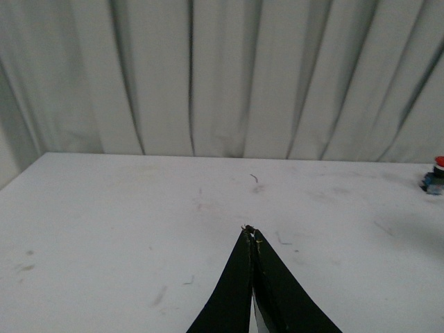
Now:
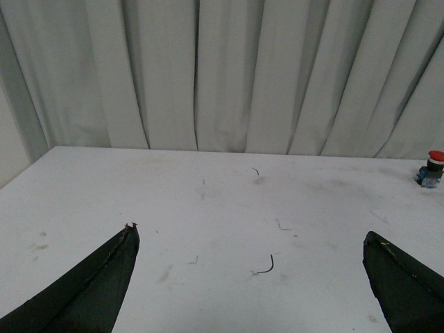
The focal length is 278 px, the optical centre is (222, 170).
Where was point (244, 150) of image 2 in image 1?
[242, 155]
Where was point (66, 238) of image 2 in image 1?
[54, 257]
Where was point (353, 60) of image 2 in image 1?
[356, 62]
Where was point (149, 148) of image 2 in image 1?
[143, 153]
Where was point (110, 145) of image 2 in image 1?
[103, 151]
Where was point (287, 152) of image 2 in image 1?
[287, 157]
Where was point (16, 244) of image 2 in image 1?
[1, 264]
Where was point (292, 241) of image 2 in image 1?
[293, 256]
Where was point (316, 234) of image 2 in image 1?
[318, 248]
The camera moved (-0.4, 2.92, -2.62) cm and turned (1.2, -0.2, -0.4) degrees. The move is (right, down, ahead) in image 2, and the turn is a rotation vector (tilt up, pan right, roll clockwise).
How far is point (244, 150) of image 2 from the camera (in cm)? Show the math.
Same point in image 1: (242, 155)
Lens distortion: small
Corrected for the turn = (242, 155) rotated by (-1.2, 0.2, 0.4) degrees = (243, 161)
Shift in y = 161 - 150 = 11 px
Pixels from centre = 161 - 170 = -9 px
Depth = (focal length · move down - pixels from centre · move ahead) / shift = (278 · 2.92 - (-9) · (-2.62)) / 11 = (811.76 - 23.58) / 11 = 788.18 / 11 = 71.7 cm
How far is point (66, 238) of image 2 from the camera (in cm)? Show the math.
Same point in image 1: (54, 257)
Lens distortion: small
Corrected for the turn = (54, 257) rotated by (-1.2, 0.2, 0.4) degrees = (54, 262)
Shift in y = 262 - 238 = 24 px
Pixels from centre = 262 - 170 = 92 px
Depth = (focal length · move down - pixels from centre · move ahead) / shift = (278 · 2.92 - 92 · (-2.62)) / 24 = (811.76 - (-241.04)) / 24 = 1052.8 / 24 = 43.9 cm
